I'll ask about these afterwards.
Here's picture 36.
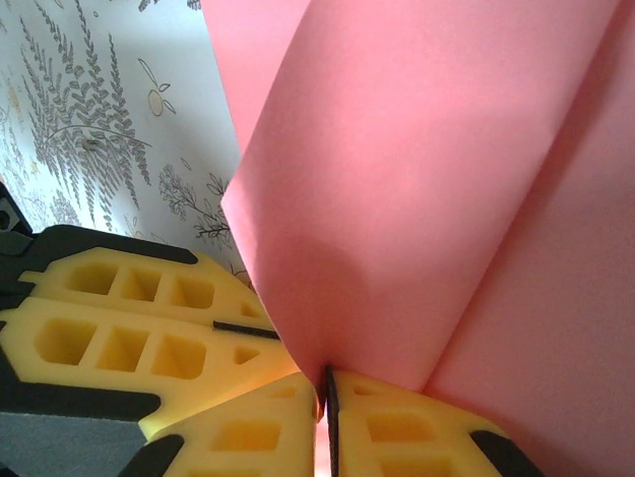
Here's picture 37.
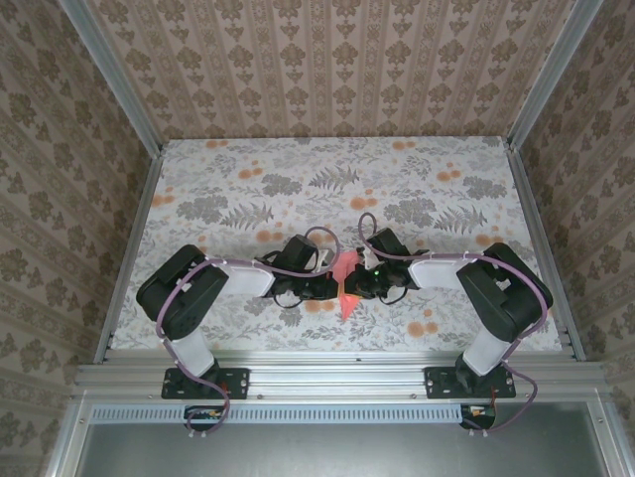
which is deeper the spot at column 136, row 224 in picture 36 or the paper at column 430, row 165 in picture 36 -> Measured from the camera, the farther of the spot at column 136, row 224 in picture 36 and the paper at column 430, row 165 in picture 36 is the spot at column 136, row 224 in picture 36.
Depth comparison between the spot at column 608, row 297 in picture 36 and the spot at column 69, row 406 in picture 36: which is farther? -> Out of the spot at column 608, row 297 in picture 36 and the spot at column 69, row 406 in picture 36, the one further from the camera is the spot at column 69, row 406 in picture 36.
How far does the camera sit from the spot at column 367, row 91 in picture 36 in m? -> The image puts the spot at column 367, row 91 in picture 36 at a depth of 0.063 m.
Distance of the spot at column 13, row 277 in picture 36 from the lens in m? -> From the lens, the spot at column 13, row 277 in picture 36 is about 0.090 m away.
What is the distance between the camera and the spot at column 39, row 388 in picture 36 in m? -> In camera coordinates, the spot at column 39, row 388 in picture 36 has a depth of 0.074 m.
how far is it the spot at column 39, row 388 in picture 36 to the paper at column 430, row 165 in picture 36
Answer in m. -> A straight line from the spot at column 39, row 388 in picture 36 to the paper at column 430, row 165 in picture 36 would be 0.081 m long.
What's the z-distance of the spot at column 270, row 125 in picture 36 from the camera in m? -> The spot at column 270, row 125 in picture 36 sits 0.070 m from the camera.
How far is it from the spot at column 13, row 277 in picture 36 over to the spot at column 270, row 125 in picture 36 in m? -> distance from the spot at column 13, row 277 in picture 36 to the spot at column 270, row 125 in picture 36 is roughly 0.070 m
